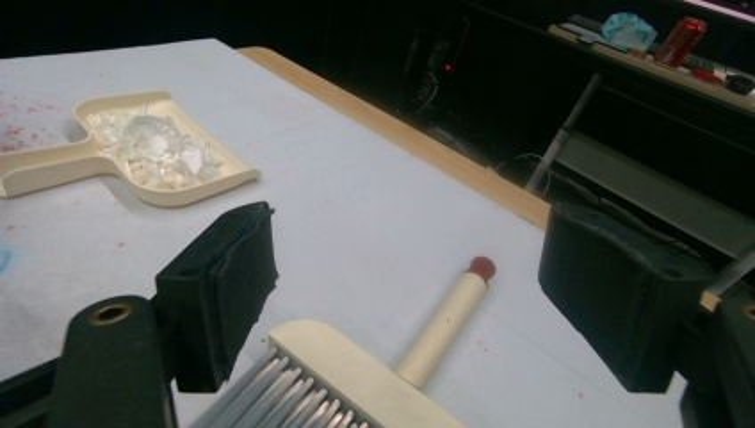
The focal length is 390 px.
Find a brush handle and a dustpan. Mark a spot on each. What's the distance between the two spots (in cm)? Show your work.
Brush handle: at (417, 364), depth ≈ 24.1 cm
Dustpan: at (38, 168), depth ≈ 29.2 cm
Offset across the image ≈ 31.0 cm
Depth offset = 29.2 - 24.1 = 5.1 cm
Distance = sqrt(offset across the image^2 + depth offset^2) = sqrt(31.0^2 + 5.1^2) = 31.4 cm
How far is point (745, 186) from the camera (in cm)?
126.0
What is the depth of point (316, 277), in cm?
29.8
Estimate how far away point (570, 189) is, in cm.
167.9
